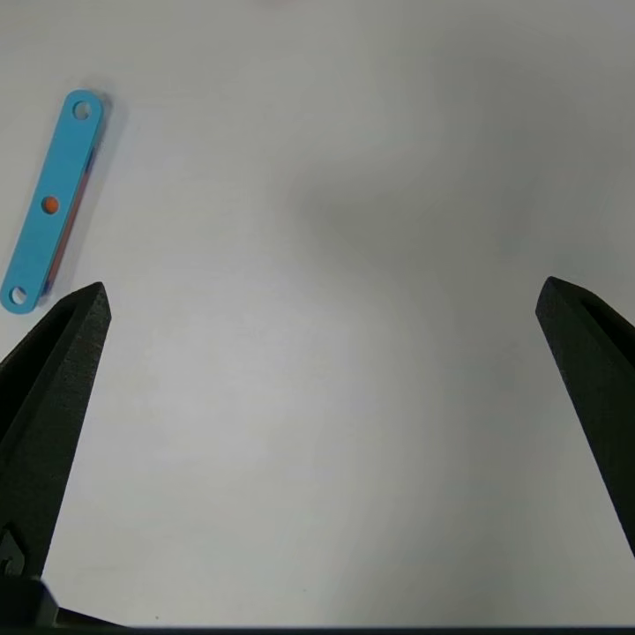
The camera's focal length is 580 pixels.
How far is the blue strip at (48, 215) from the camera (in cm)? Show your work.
Real size: about 11.8 cm
Edge pixels: (16, 312), (90, 92)
Apparent size = sqrt((90 - 16)^2 + (312 - 92)^2) = 232 px
Distance = focal length * real size / apparent size = 580 * 11.8 / 232 = 29.5 cm
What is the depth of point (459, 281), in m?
0.29
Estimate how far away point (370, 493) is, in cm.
30.8
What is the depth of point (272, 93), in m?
0.29
